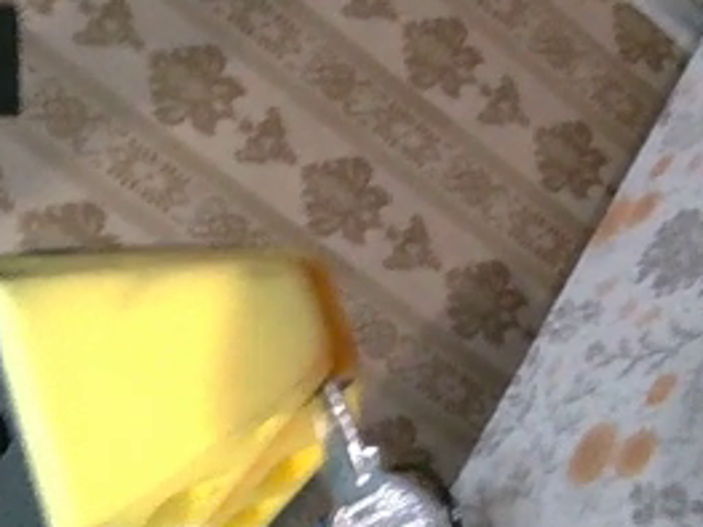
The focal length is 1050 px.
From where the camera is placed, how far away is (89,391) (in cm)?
12.5

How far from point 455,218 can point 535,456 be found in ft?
0.78

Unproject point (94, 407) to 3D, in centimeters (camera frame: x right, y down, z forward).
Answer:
(-2.9, 1.6, 12.5)

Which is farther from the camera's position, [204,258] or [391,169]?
[391,169]

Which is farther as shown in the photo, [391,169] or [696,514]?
[391,169]

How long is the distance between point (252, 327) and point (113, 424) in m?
0.02

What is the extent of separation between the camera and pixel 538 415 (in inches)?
25.90

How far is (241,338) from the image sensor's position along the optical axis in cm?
12.7

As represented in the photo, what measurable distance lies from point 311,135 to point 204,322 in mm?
661

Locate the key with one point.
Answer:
[375,525]

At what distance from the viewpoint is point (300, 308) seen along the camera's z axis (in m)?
0.13

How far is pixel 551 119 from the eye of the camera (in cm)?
84.3

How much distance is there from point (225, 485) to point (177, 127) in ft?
2.10

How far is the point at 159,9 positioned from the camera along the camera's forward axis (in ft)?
2.47

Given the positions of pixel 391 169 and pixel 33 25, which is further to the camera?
pixel 391 169

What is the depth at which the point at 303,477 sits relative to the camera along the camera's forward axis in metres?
0.14

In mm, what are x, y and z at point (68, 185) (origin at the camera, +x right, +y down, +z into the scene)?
(-188, -53, 726)

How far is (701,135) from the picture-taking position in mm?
695
